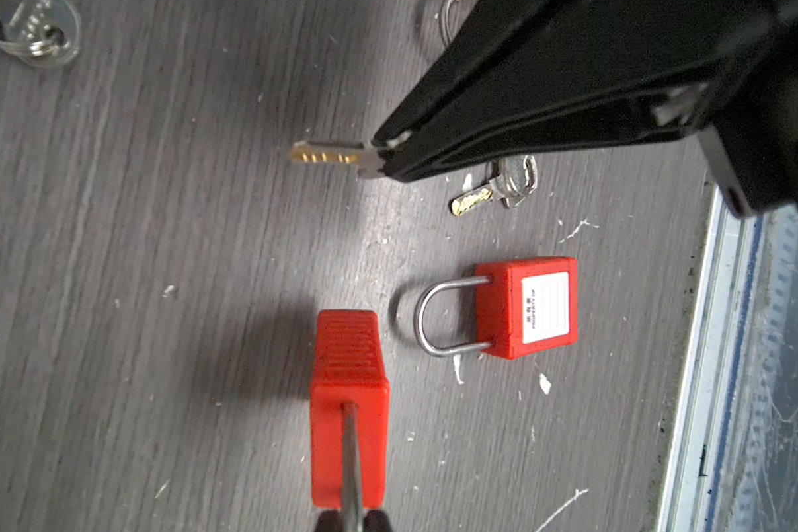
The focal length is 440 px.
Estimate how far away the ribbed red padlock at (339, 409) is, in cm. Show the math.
Actual span ≈ 2.0 cm
Edge pixels: (310, 408), (389, 411)
Apparent span = √((389 − 310)² + (411 − 408)²) = 79 px
Depth = focal length × actual span / apparent span = 440 × 2.0 / 79 = 11.1 cm
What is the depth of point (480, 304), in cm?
20.2
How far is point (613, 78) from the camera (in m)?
0.081
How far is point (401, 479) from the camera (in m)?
0.192
